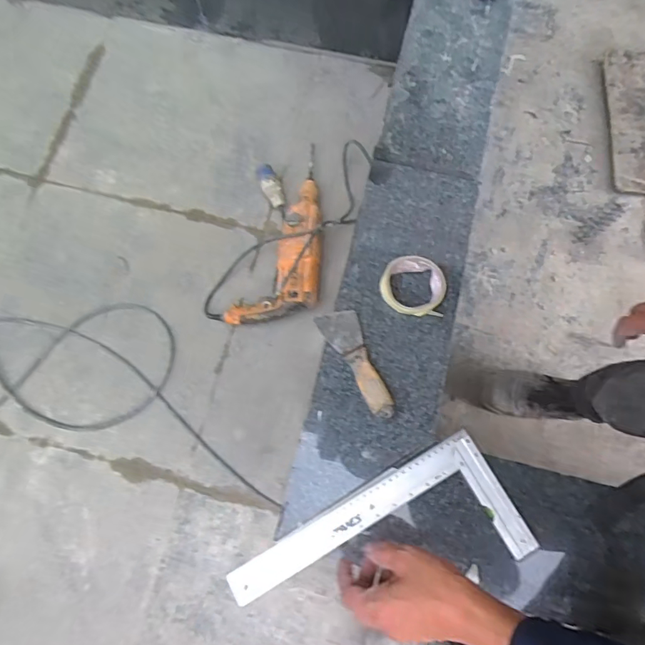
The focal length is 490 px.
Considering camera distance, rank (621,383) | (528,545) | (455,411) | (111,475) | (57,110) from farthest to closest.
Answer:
(57,110) → (455,411) → (111,475) → (621,383) → (528,545)

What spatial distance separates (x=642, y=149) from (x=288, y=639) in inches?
63.14

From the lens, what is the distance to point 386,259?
0.738 m

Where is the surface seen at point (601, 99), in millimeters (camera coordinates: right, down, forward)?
(896, -717, 1524)

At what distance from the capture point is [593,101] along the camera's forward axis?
60.00 inches

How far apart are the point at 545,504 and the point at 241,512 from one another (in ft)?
2.136

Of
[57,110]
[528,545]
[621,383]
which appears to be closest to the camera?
[528,545]

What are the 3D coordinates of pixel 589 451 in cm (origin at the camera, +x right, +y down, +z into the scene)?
(67.0, 32.3, 121.3)

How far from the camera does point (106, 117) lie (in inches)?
53.15

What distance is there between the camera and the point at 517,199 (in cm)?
143.1

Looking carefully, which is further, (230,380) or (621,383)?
(230,380)

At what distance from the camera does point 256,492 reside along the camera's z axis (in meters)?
1.068

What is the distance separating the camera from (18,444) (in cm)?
111.3

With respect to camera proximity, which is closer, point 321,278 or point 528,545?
point 528,545

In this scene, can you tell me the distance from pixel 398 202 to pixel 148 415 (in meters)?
0.741

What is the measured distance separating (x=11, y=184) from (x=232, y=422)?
874 mm

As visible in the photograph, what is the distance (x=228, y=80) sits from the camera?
135.9 centimetres

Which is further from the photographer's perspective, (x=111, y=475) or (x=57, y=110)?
(x=57, y=110)

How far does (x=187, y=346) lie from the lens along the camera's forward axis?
3.806 ft

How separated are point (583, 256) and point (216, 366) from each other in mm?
1065

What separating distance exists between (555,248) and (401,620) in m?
1.216

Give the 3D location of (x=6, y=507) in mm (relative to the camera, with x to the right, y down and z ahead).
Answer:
(-679, 398, 1086)

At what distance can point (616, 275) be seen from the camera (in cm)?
135.6
